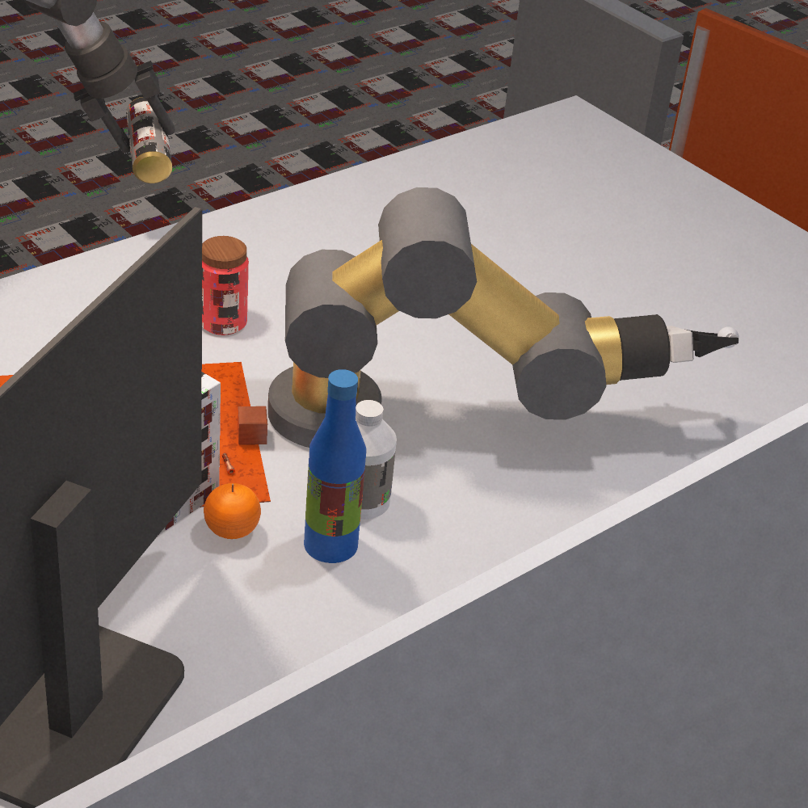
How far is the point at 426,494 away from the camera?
179.1 centimetres

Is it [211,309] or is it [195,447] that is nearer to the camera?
[195,447]

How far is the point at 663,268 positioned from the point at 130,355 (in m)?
1.045

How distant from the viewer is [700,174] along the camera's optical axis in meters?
2.447

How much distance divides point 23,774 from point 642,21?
2.285 m

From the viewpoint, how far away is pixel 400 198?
1758mm

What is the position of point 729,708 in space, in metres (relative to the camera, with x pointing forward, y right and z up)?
(1.779, 0.374, -0.350)

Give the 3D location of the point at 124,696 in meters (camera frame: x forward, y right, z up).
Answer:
(1.505, -0.272, -0.285)

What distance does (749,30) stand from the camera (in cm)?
286.4

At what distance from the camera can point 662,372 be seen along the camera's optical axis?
1.820 m

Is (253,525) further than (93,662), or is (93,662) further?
(253,525)

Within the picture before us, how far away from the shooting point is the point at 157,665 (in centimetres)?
154.0

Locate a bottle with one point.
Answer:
[335, 476]

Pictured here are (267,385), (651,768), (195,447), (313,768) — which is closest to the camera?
(313,768)

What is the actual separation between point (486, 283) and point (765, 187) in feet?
4.612

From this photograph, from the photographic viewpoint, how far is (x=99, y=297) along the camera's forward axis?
1311mm

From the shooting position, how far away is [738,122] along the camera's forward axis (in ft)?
9.710

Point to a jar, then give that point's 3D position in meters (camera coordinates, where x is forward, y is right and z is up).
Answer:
(225, 285), at (1.948, -0.225, 0.149)

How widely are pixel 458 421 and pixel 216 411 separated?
0.352 meters
